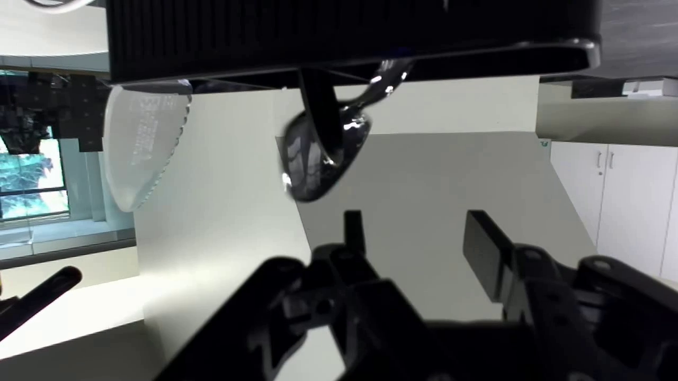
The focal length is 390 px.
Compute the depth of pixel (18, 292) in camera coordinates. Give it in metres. 2.74
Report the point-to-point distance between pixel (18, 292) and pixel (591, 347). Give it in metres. 3.61
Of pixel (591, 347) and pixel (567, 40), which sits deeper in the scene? pixel (567, 40)
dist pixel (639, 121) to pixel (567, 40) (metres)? 3.94
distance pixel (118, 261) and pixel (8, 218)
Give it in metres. 1.17
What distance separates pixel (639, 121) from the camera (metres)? 3.21
